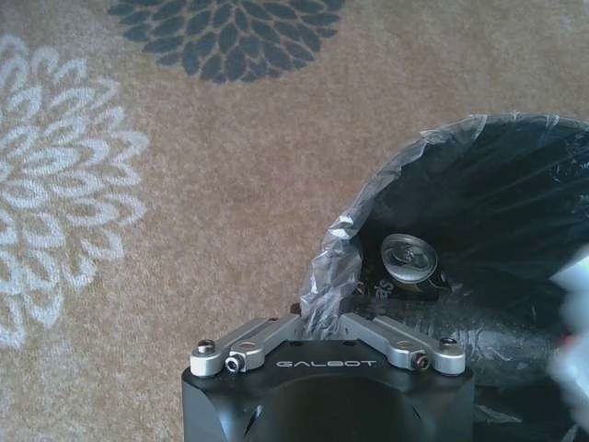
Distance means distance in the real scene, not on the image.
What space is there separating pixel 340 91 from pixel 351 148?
9.7 cm

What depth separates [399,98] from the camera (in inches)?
21.82

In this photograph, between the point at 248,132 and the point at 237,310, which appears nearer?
the point at 237,310

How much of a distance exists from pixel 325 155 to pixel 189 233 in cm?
21.4

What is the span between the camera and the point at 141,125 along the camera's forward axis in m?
0.49

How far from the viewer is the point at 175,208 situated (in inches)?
18.13

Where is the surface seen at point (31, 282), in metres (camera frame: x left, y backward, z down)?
(0.303, -0.412, 0.064)

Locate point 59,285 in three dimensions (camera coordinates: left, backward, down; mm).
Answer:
(273, -415, 69)

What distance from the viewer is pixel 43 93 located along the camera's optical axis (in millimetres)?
485

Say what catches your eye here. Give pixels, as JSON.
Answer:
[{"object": "clear bottle", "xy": [410, 261]}]

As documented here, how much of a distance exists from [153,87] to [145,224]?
202 mm

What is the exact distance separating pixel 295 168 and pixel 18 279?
1.171ft

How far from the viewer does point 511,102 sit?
0.58 metres

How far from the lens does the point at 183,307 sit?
0.43m

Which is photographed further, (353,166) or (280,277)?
(353,166)

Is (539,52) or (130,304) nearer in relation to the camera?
(130,304)

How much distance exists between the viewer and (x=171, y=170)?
18.72 inches

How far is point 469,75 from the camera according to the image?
1.922 ft
